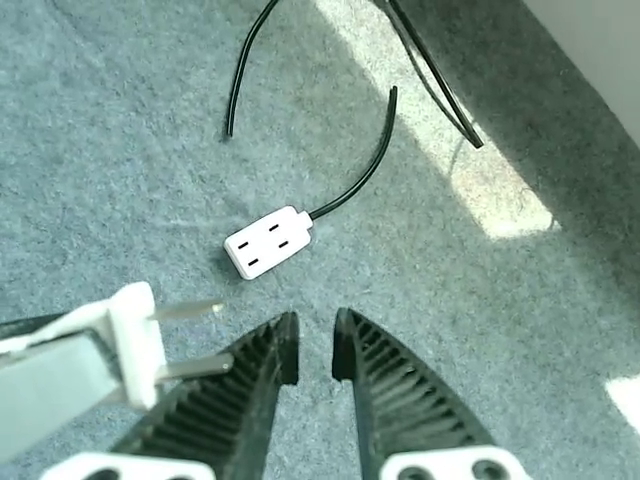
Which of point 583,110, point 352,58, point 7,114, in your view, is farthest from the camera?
point 583,110

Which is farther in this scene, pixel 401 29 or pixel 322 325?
pixel 401 29

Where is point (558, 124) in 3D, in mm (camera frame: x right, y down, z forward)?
(183, -94, 366)

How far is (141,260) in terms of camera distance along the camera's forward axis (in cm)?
28.0

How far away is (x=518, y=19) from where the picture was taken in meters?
0.373

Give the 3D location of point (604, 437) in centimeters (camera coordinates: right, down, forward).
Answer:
(20.1, 14.5, 33.3)

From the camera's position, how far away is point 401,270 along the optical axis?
317 millimetres

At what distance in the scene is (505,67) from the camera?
36.3 centimetres

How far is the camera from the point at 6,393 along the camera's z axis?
0.104 metres

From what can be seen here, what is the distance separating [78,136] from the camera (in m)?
0.282

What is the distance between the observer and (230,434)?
8.4 cm

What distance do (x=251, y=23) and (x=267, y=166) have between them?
0.343 ft

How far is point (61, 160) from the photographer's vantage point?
278 millimetres

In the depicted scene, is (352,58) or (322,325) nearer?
(322,325)

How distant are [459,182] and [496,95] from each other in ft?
0.265

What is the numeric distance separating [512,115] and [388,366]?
1.024 feet

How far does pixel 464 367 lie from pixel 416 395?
0.790ft

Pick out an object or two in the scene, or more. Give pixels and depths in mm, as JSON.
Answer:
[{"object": "white outlet socket", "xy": [266, 241], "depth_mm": 278}]
